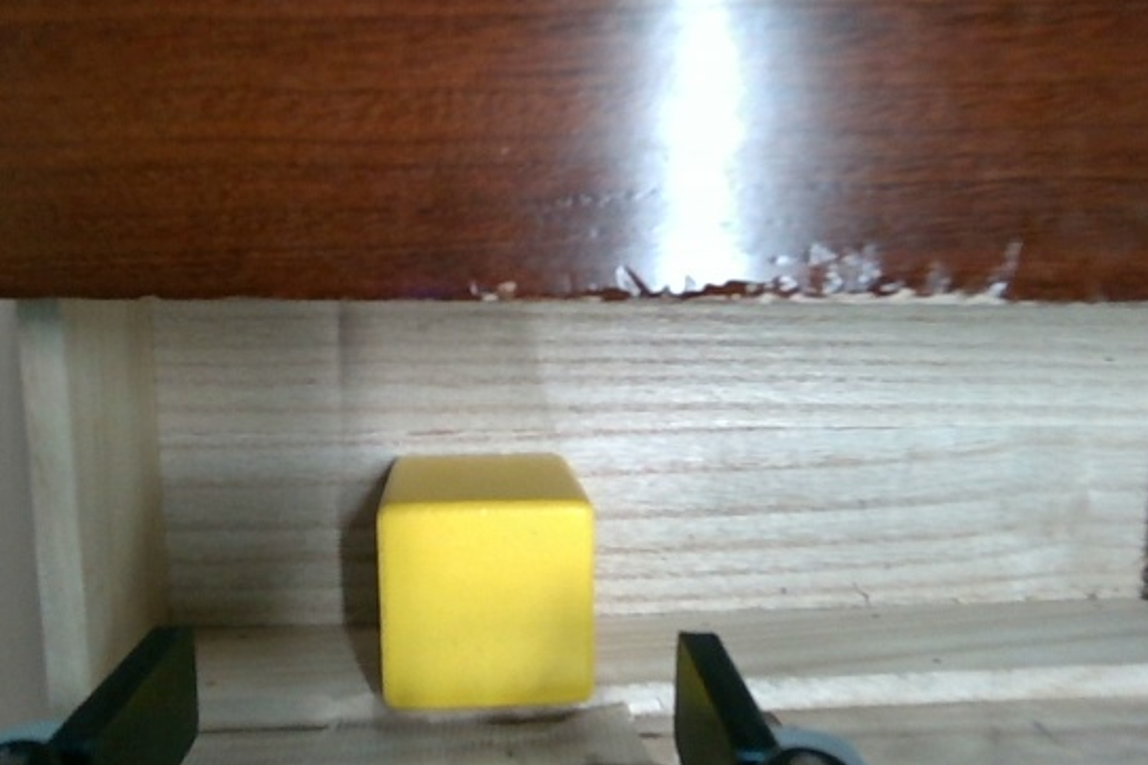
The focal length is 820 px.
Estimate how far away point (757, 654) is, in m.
0.212
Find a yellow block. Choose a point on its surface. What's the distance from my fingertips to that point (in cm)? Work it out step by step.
Where the fingertips would meet: pixel (444, 651), depth ≈ 16.4 cm
Yellow block: pixel (485, 535), depth ≈ 18.1 cm
Ahead = object depth − fingertip depth = 18.1 − 16.4 = 1.7 cm
Right of the fingertips ≈ 0.8 cm
Down from the fingertips ≈ -2.0 cm
Distance = √(ahead² + right² + down²) = √(1.7² + 0.8² + (-2.0)²) = 2.7 cm
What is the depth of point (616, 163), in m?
0.135
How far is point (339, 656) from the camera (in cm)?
21.0
